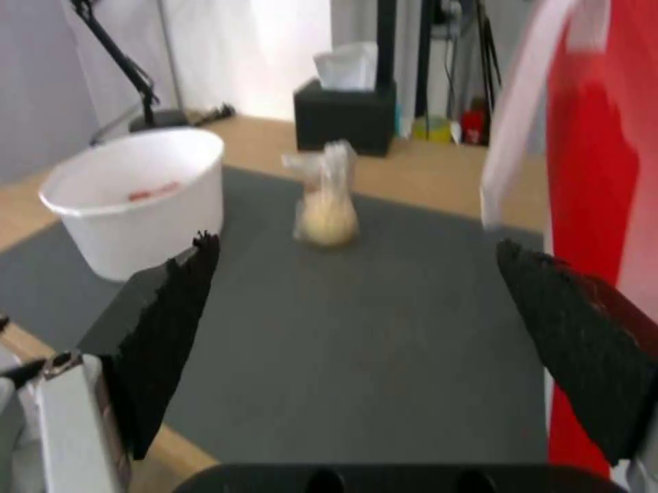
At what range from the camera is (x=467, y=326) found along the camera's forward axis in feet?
1.15

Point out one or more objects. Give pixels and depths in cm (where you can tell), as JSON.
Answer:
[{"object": "knotted bag", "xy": [327, 206], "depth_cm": 43.3}, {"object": "bowl", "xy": [138, 198]}]

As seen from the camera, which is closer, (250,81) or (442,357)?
(442,357)

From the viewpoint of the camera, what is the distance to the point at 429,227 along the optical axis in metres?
0.48

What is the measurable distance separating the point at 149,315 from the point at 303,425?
0.23 metres

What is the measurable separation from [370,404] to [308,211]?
219 millimetres

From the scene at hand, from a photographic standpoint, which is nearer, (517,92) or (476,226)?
(517,92)

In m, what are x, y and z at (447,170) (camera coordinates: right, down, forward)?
(0.215, -0.111, 0.616)

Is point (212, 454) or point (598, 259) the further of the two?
point (212, 454)

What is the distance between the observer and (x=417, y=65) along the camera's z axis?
56.35 inches

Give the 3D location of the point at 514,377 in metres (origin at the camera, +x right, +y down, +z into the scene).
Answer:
(0.168, 0.087, 0.306)

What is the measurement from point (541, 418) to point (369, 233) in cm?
26.4

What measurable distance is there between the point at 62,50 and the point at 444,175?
1.20 metres

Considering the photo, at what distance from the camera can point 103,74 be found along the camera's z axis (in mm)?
1074

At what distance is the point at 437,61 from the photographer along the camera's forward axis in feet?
5.67

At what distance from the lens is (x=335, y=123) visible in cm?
67.0

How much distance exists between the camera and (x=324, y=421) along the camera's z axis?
0.938ft

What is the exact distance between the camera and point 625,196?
0.13 m
